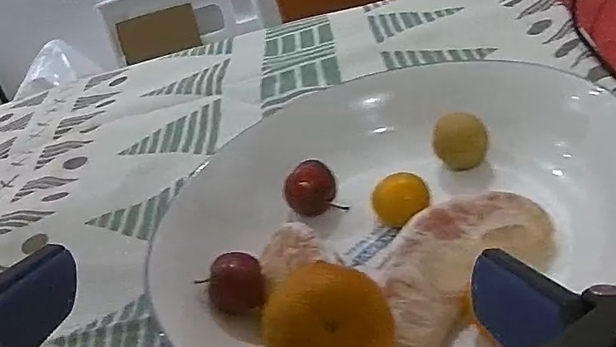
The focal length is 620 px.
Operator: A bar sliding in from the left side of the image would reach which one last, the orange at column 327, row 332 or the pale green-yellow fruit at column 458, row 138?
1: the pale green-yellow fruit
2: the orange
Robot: 1
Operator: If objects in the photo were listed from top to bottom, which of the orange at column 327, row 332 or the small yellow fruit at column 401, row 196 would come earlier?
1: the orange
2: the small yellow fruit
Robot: 2
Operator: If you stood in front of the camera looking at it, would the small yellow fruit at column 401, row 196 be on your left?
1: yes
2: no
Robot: 1
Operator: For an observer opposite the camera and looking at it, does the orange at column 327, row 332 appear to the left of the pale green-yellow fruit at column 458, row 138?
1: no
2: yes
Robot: 1
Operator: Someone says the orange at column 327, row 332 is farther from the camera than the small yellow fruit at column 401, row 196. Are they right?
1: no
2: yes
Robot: 1
